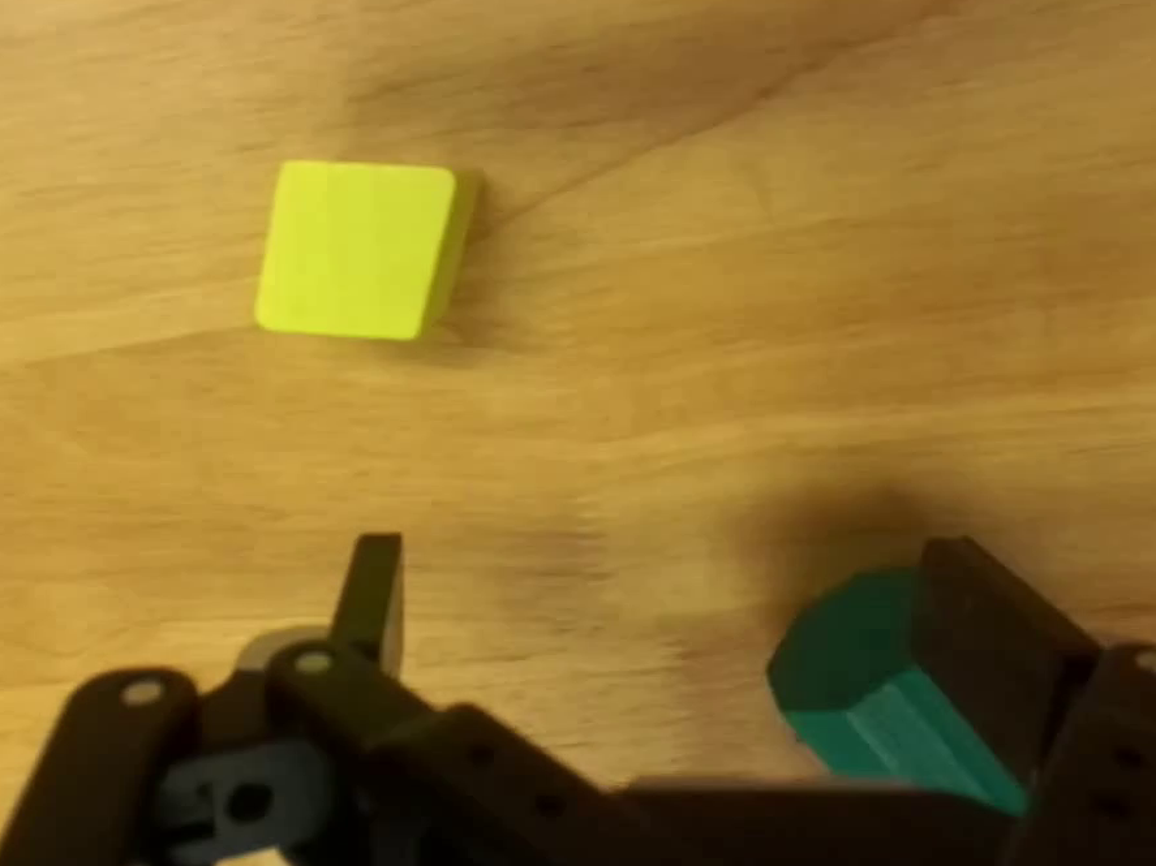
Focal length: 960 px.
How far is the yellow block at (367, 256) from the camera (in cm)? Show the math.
Actual span ≈ 2.9 cm
Endpoints: (360, 338), (376, 163)
Span in the image = √((376 − 360)² + (338 − 163)²) = 176 px
Distance from the camera = focal length × actual span ÷ span in the image = 960 × 2.9 ÷ 176 = 15.8 cm
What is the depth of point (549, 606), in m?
0.209
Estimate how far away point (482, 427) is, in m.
0.199
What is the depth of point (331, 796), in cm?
11.6
